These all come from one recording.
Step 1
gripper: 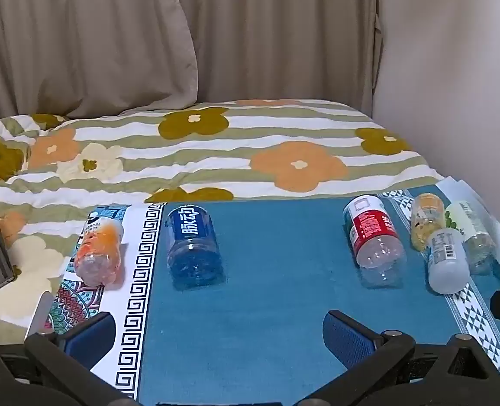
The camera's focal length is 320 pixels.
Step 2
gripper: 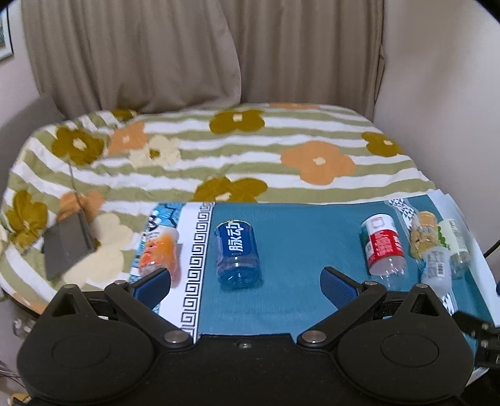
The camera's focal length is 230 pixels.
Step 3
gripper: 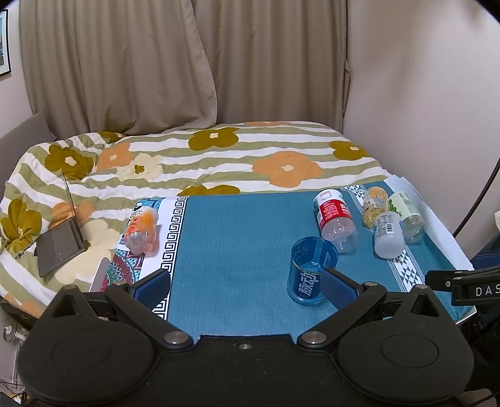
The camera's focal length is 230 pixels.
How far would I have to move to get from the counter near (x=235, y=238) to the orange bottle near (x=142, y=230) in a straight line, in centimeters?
16.9
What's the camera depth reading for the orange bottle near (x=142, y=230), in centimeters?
37.6
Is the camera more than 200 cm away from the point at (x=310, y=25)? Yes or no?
No.
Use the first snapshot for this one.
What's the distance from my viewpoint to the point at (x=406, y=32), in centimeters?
112.3
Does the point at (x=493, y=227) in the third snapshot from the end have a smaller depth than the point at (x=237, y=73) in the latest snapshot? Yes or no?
Yes.
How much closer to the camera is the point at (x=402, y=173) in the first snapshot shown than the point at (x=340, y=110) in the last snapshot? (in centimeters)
48.4
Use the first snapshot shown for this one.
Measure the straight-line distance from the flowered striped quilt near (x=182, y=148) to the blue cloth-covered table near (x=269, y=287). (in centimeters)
75.8
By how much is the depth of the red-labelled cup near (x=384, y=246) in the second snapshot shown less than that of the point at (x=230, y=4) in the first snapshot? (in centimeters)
92.3
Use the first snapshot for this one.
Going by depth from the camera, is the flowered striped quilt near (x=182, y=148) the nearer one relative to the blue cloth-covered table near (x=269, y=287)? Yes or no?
No.
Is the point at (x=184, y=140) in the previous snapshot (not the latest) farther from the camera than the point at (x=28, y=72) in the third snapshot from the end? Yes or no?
No.
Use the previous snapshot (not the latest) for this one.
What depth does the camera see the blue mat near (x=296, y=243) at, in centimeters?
39.1
